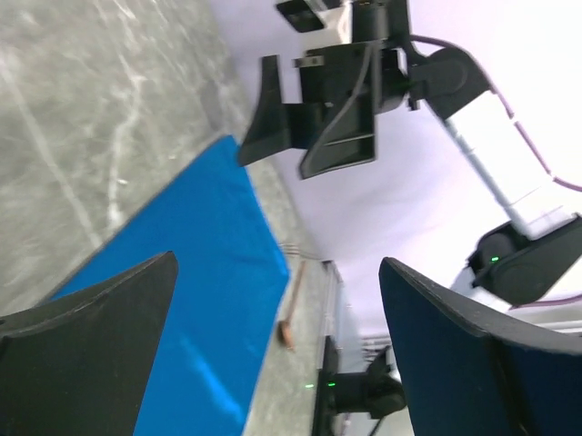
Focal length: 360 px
Which is nearest the camera out of the point at (308,35) and the point at (513,225)?
The point at (308,35) is closer to the camera.
Compute the depth of the point at (14,367) in camera coordinates.
6.3 centimeters, roughly.
What distance separates the point at (374,385) from the camera?
That's 55.2 centimeters.
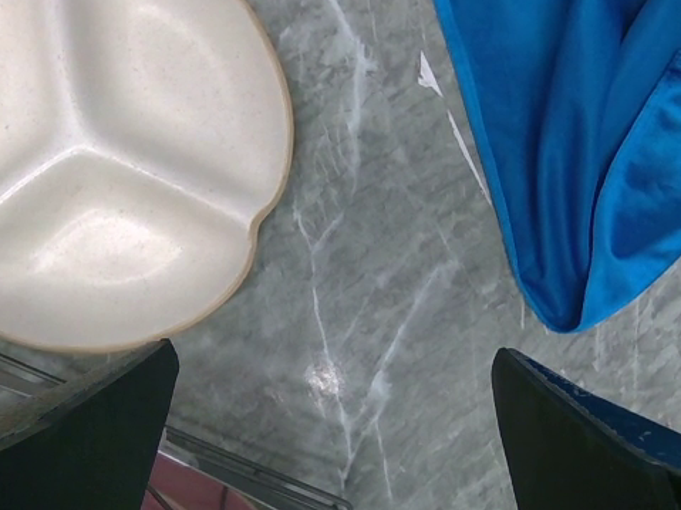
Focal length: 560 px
Which is nearest the camera out of the point at (667,256) and the point at (9,166)?
The point at (9,166) is closer to the camera.
Compute the depth of the point at (661,495) in camera coordinates.
6.5 centimeters, roughly.
What distance separates the point at (201,412) from the camera?
That's 33.2 centimeters.
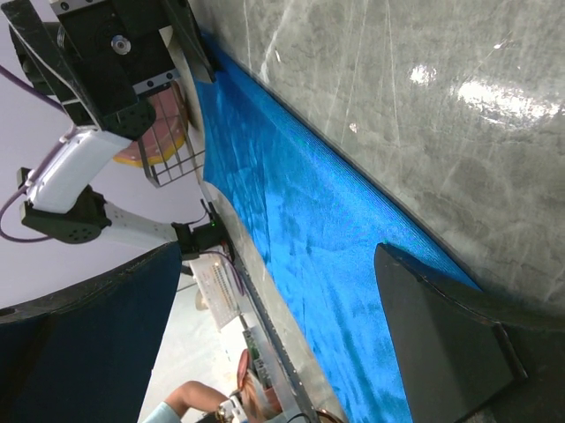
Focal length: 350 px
Which is nearest the camera out of the point at (158,312) and the point at (165,167)?
The point at (158,312) is closer to the camera.
Compute the depth of the point at (297,255) in camera coordinates.
27.9 centimeters, roughly.
What distance separates the point at (15,295) from the camera?
That's 102.1 centimeters.
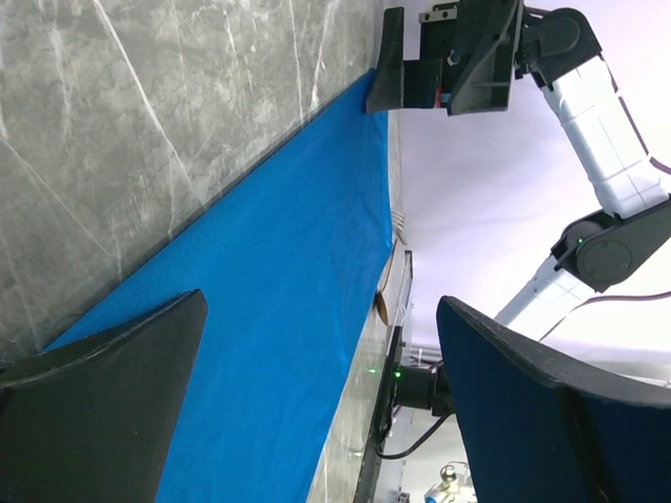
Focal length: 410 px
Which is nearest the camera out of the point at (579,440) and the point at (527,333)?
The point at (579,440) is closer to the camera.
Compute the depth of the point at (128,284) in camera coordinates.
12.6 centimeters, roughly.
What distance separates the point at (426,394) from the camera?
That's 61.3 centimeters.
